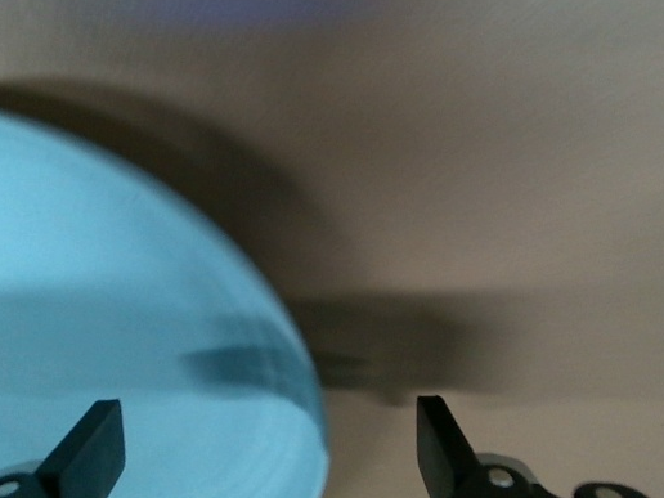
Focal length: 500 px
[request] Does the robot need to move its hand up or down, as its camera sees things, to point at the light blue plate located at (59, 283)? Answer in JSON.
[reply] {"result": "up"}
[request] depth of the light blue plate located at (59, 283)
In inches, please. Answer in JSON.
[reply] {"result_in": 6.2}
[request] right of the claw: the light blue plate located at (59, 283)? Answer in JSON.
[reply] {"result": false}
